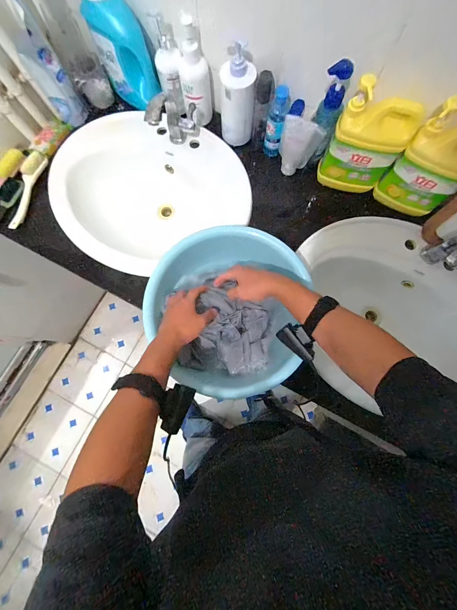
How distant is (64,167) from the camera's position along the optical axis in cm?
68.9

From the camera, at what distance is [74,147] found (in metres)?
0.694

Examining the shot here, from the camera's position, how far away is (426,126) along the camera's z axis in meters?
0.494

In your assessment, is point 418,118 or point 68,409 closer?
point 418,118

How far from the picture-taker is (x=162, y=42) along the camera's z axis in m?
0.592

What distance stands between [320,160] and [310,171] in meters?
0.045

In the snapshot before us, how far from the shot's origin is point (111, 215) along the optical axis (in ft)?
2.573

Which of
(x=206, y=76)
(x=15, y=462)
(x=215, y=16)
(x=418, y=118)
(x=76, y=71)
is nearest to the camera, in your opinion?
(x=418, y=118)

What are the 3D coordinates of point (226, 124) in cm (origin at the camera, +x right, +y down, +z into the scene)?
(-0.4, -46.5, 67.4)

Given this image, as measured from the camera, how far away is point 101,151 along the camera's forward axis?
714 millimetres

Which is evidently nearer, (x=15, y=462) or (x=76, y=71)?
(x=76, y=71)

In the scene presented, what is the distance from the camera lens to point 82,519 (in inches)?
10.17

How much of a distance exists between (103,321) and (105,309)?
0.064m

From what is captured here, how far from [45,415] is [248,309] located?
1.329 m

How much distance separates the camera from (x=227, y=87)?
577mm

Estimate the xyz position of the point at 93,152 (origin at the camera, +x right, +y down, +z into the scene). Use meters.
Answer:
(-0.365, -0.410, 0.705)

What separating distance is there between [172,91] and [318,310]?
2.219 feet

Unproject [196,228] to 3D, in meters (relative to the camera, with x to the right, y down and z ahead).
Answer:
(-0.107, -0.255, 0.869)

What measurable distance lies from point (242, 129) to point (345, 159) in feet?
0.902

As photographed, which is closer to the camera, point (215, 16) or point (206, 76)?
point (215, 16)

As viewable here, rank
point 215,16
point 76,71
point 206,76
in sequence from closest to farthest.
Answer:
point 215,16 → point 206,76 → point 76,71

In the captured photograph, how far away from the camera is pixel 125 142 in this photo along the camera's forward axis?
0.727 metres

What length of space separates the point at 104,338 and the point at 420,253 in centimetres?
139.3
